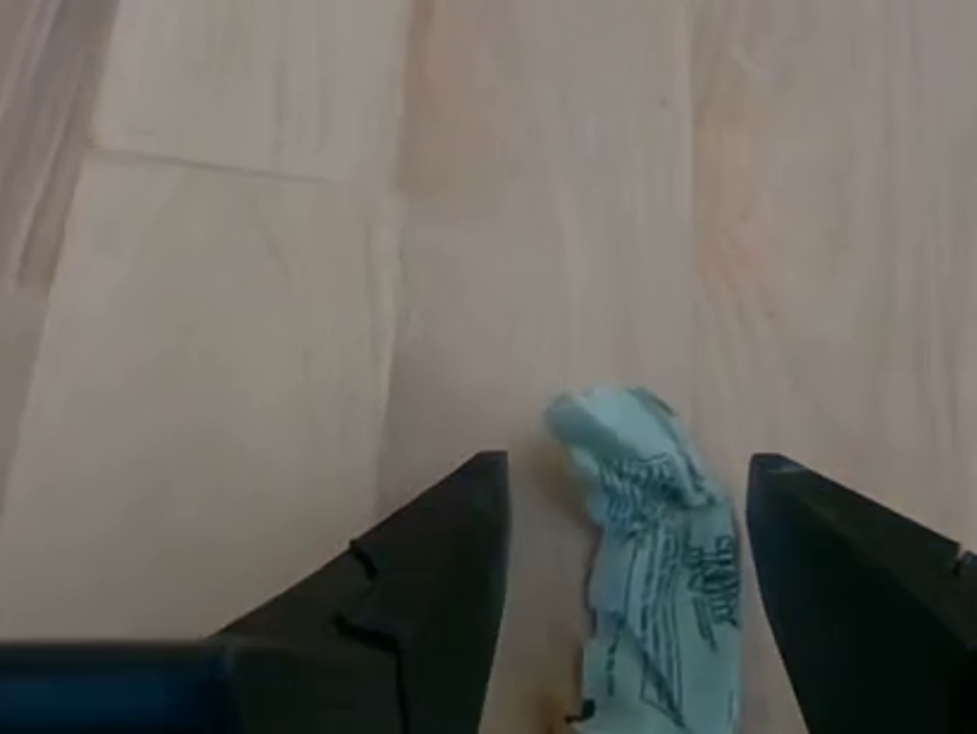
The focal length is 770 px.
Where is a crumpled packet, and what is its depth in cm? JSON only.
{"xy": [654, 575], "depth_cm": 10.2}
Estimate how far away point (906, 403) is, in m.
0.125
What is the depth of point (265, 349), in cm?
10.3
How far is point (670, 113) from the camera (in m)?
0.128
